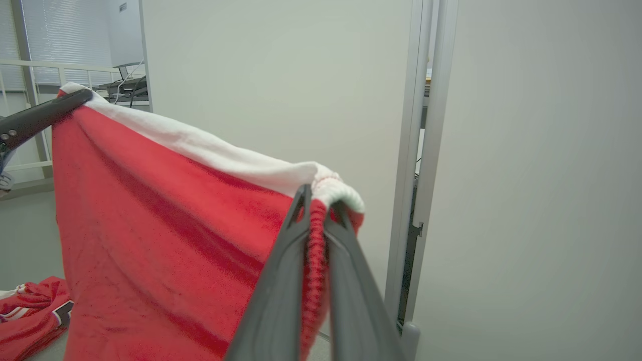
Input: The spot at (512, 101) — depth in millimeters? A rough figure will do. Spell it out.
Output: three hundred fifty-one millimetres
Input: Estimate depth: the spot at (539, 69). Measure in millimeters. A rough figure will do. Spell it out.
Output: three hundred twenty-seven millimetres
Input: If I drew a straight line from the spot at (539, 55) to the spot at (512, 101), how long would it be in millimeters? A rough figure will do. Spell it out.
Output: sixty-five millimetres
Input: what depth is the spot at (539, 55) at
Measure in millimeters. A rough figure will do. Spell it out.
Output: three hundred twenty-three millimetres
Input: What is the depth value of the spot at (524, 25) in millimeters? A rough figure will do. Spell it out.
Output: three hundred twenty-four millimetres
